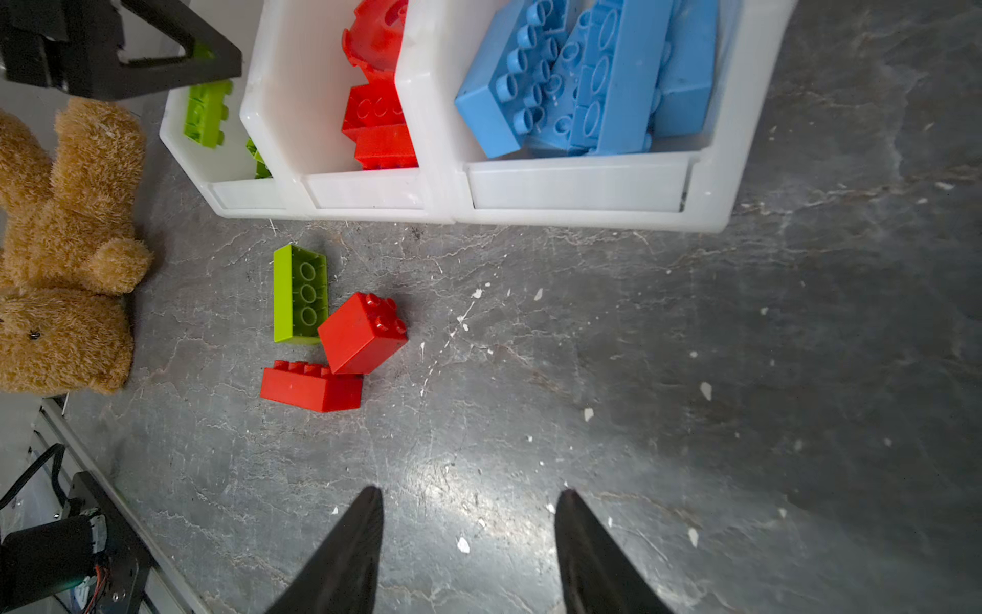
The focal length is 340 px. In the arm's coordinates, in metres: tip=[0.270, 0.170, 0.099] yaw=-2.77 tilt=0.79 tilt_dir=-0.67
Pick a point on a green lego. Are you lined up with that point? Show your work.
Green lego: pixel (297, 292)
Spot straight below the gripper: (557, 451)
Gap right in the image ≈ -0.172 m
Gap up in the image ≈ 0.087 m
Image right, in the arm's axes = (cos(yaw), sin(yaw)) = (cos(-2.77), sin(-2.77)) = (-0.932, -0.363)
Image up, in the arm's axes = (-sin(yaw), cos(yaw)) = (0.363, -0.932)
Move = gap right · image right + gap up · image up = -0.172 · (-0.932, -0.363) + 0.087 · (0.363, -0.932) = (0.192, -0.019) m
Target = tip + move = (0.270, 0.170) + (0.192, -0.019) = (0.462, 0.151) m
Length of the move = √(0.192² + (-0.019)²) = 0.193 m
Lined up (within 0.02 m)? 0.193 ≥ 0.02, so no
